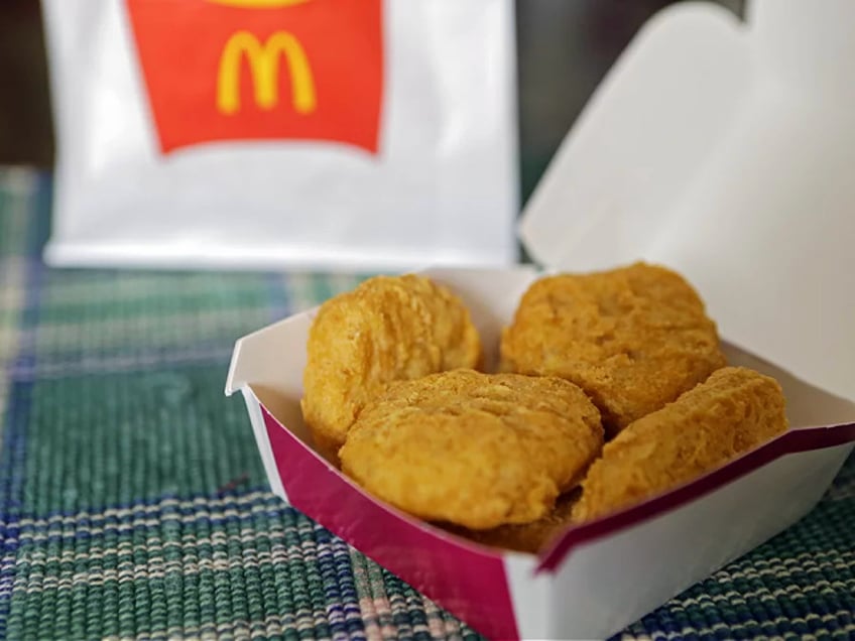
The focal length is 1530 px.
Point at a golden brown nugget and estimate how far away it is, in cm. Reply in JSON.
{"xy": [474, 446], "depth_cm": 28.1}
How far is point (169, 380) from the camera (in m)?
0.377
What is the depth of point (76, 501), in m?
0.330
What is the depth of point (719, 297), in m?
0.377
